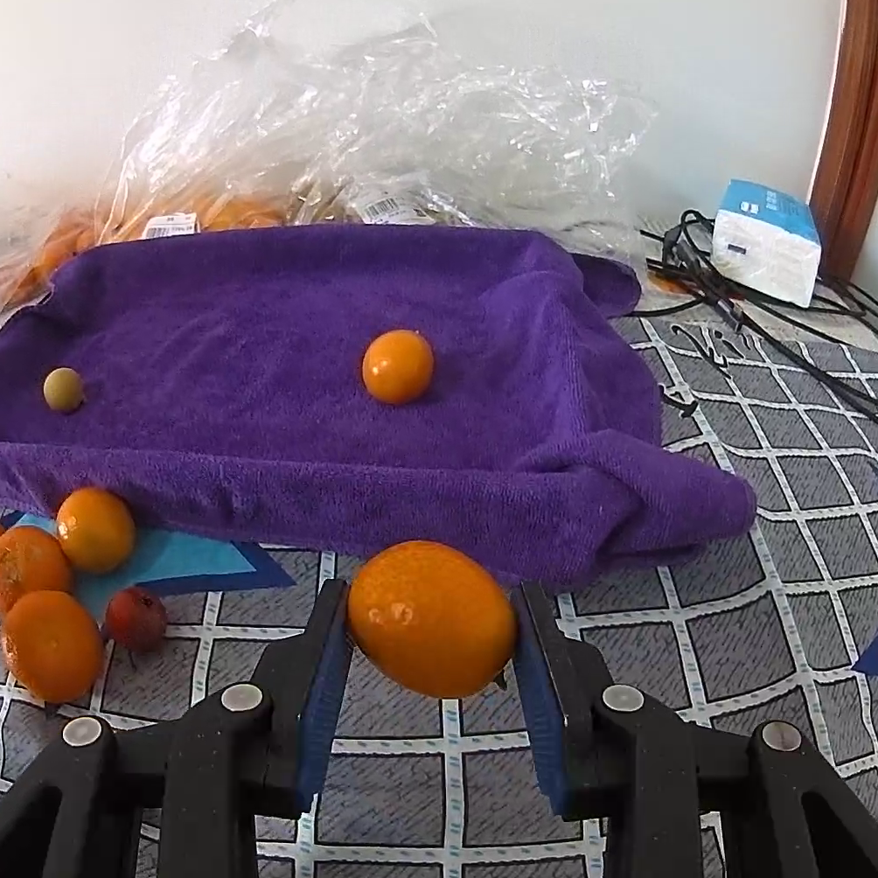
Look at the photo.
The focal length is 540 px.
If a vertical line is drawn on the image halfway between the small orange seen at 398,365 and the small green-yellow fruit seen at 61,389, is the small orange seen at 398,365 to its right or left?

right

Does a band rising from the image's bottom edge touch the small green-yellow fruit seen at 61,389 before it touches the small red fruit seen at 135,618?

no

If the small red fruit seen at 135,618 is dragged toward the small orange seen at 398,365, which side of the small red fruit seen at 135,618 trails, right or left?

left

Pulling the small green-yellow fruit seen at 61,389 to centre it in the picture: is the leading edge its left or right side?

right

